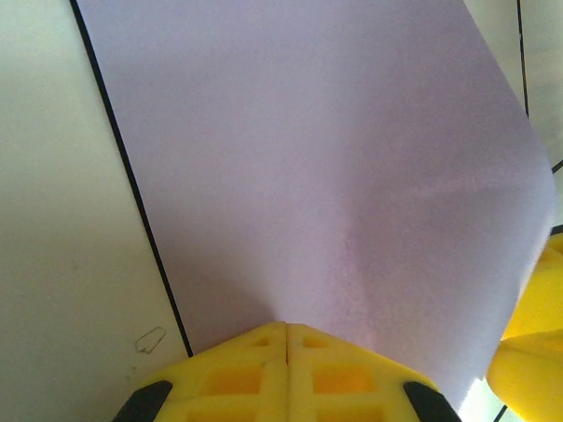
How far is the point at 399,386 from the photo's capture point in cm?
6.3

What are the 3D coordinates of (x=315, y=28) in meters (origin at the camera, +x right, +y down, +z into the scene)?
(0.009, -0.049, 0.099)

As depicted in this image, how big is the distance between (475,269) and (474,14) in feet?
0.346

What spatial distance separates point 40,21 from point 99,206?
0.107 feet

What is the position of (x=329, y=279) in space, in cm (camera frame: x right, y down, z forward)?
(1.4, 2.0, 10.6)

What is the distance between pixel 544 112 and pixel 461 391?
161mm

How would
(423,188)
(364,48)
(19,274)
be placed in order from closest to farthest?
(19,274) → (364,48) → (423,188)

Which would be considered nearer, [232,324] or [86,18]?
[86,18]

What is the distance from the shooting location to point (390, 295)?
12.4 centimetres

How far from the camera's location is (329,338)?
0.081 m

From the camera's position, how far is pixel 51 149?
6.3cm

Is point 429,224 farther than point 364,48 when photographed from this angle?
Yes

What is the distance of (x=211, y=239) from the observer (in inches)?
3.26

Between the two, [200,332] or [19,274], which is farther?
[200,332]

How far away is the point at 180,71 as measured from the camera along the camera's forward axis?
77 millimetres

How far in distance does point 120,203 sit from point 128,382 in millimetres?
36

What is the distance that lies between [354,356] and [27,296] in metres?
0.061

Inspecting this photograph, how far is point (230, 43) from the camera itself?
0.083 m

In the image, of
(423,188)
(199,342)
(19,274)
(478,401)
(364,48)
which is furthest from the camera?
(478,401)

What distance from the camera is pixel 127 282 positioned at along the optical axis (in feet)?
0.236

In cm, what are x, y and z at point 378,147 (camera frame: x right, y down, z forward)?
(3.1, -2.0, 11.8)

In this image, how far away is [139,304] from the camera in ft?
0.241

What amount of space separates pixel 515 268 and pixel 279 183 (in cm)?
10.2
